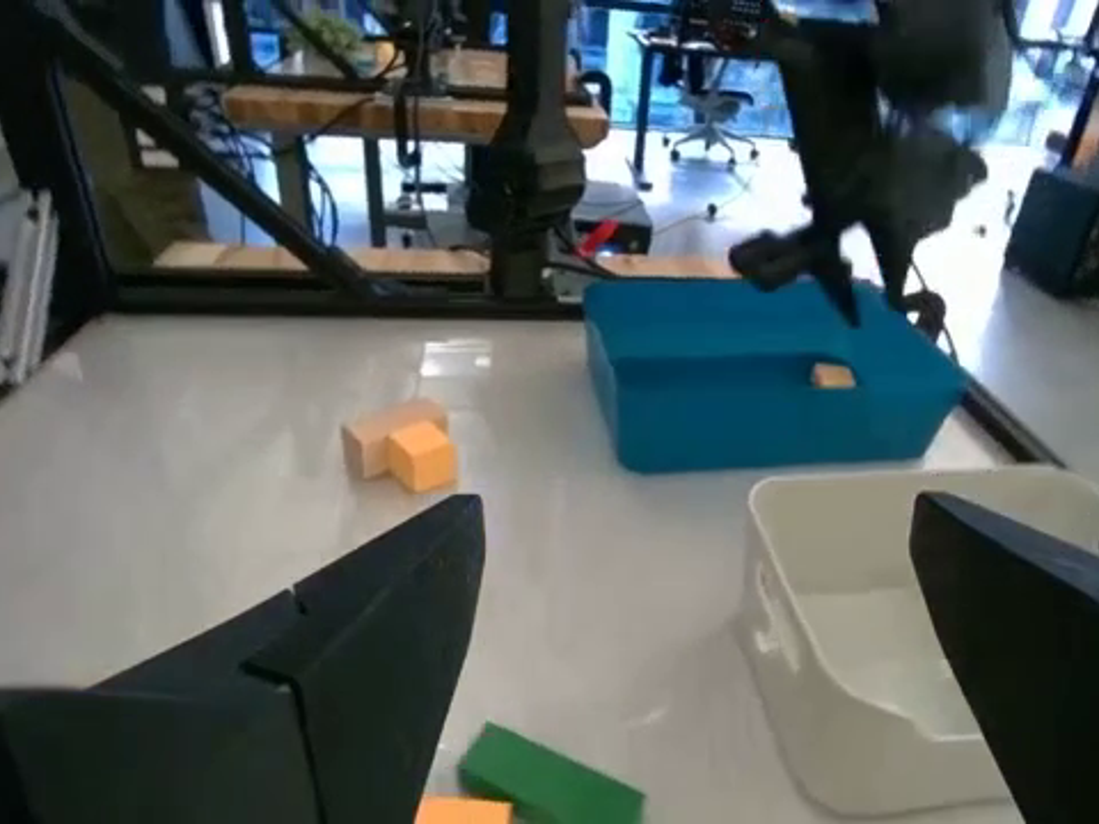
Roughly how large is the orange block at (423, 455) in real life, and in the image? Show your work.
Actual size ≈ 4.1 cm
Opposite edges: (390, 464), (455, 448)
Apparent size = √((455 − 390)² + (464 − 448)²) = 67 px
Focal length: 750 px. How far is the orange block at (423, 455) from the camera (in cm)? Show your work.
Distance from the camera = focal length × actual size ÷ apparent size = 750 × 4.1 ÷ 67 = 45.9 cm
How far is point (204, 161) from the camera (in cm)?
56.8
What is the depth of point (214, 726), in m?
0.050
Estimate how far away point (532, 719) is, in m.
0.329
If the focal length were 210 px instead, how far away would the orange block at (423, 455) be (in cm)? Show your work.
Distance from the camera = focal length × actual size ÷ apparent size = 210 × 4.1 ÷ 67 = 12.9 cm
